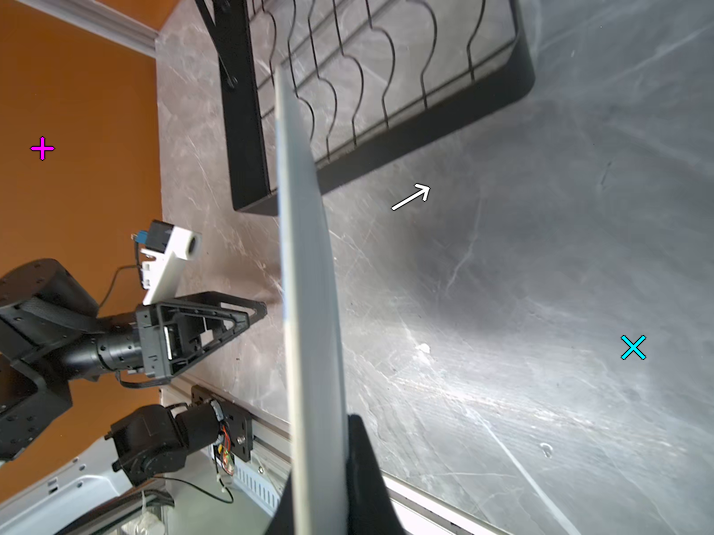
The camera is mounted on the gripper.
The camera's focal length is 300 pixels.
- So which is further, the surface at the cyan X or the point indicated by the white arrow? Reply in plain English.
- The point indicated by the white arrow, it's more distant.
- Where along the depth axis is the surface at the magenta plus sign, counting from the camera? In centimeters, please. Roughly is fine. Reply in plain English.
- Around 54 cm.
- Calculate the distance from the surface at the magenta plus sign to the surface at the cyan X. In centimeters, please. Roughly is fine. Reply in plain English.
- Just about 89 cm.
